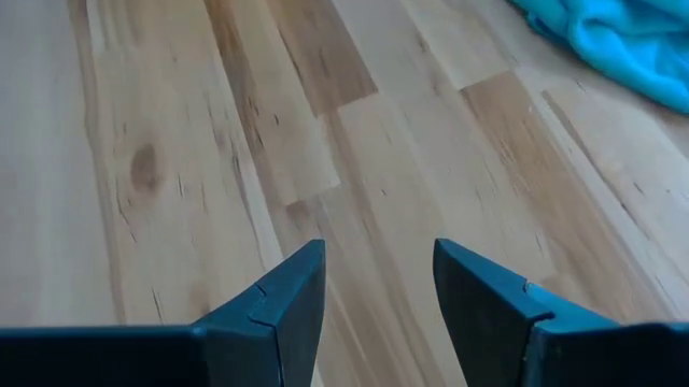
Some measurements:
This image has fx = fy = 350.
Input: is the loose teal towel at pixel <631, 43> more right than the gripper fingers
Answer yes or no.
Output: Yes.
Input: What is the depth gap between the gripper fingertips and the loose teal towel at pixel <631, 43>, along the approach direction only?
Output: Roughly 13.1 centimeters.
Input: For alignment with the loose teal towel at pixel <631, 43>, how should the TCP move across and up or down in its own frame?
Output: Right: 15.8 centimeters, up: 6.7 centimeters.
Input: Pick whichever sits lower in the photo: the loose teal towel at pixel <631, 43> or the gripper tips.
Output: The gripper tips.
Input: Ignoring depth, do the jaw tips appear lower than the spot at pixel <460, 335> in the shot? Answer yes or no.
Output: No.
